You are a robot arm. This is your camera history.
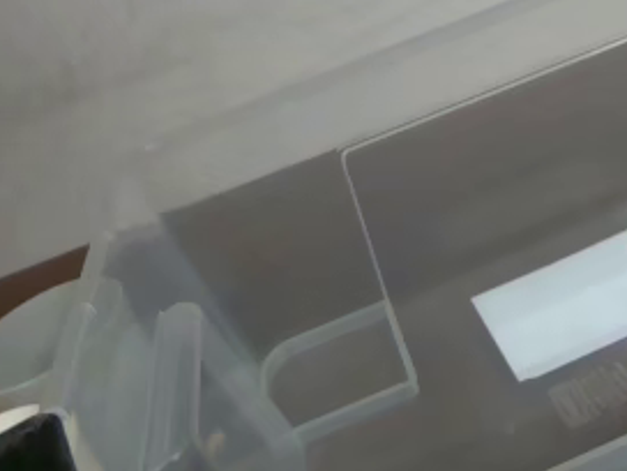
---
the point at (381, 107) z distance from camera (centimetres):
37
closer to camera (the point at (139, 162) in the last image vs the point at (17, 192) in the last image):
point at (139, 162) in the last image
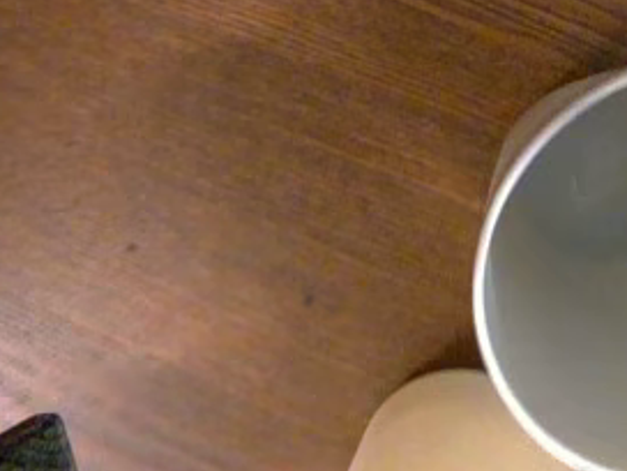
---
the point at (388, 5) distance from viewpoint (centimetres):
20
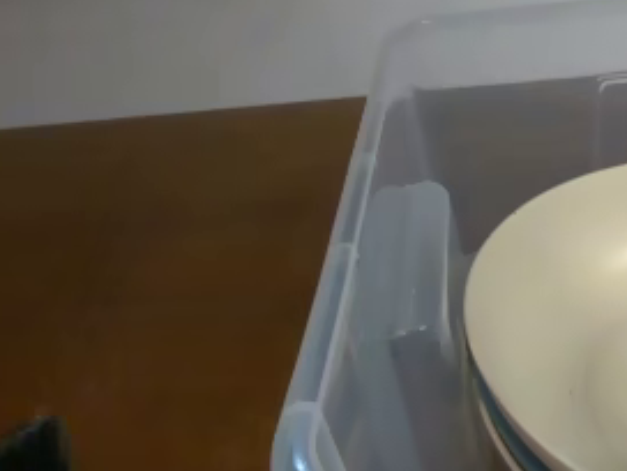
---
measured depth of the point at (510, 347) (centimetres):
27
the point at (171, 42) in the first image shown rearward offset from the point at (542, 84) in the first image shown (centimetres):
22
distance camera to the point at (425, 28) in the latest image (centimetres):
34
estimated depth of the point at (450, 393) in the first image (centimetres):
35
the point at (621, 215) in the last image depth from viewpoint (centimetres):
31
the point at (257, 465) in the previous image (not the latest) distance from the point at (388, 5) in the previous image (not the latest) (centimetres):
14
